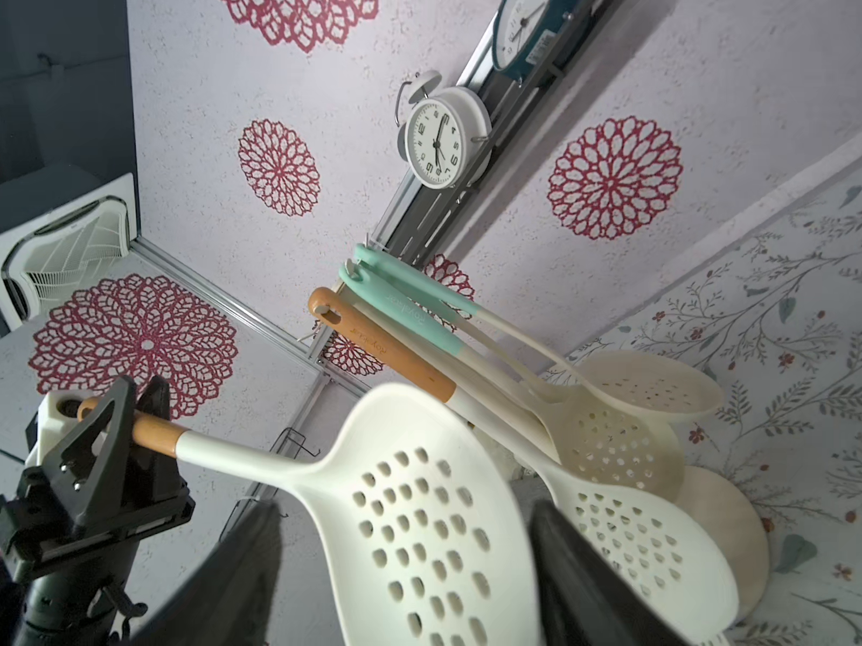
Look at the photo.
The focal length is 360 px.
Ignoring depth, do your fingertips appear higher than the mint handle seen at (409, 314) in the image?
no

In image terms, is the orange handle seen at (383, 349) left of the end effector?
yes

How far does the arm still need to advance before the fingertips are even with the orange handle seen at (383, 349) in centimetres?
17

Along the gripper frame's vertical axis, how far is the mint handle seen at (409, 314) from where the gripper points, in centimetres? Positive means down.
4

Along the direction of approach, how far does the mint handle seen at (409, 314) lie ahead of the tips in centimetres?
19

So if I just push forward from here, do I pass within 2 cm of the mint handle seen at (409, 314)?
no

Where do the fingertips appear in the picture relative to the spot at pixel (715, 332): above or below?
below

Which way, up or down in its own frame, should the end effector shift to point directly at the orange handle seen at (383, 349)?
down

